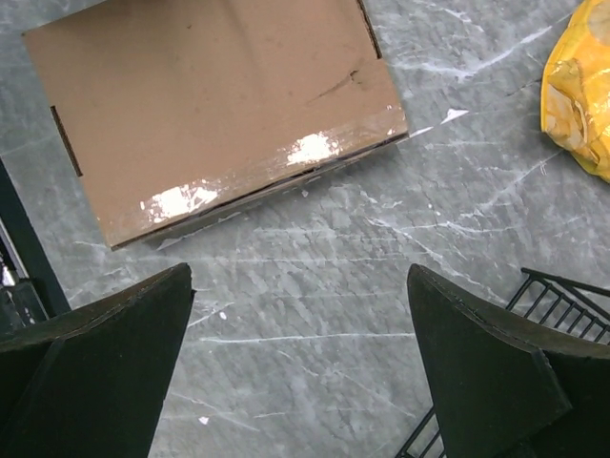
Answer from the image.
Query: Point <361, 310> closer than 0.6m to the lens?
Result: yep
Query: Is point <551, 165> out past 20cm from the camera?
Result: yep
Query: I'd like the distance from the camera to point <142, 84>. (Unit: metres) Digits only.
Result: 0.293
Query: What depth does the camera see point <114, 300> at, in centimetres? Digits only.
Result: 10.3
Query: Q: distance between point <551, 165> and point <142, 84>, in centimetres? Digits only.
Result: 37.6
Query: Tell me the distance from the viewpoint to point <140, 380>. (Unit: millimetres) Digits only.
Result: 105
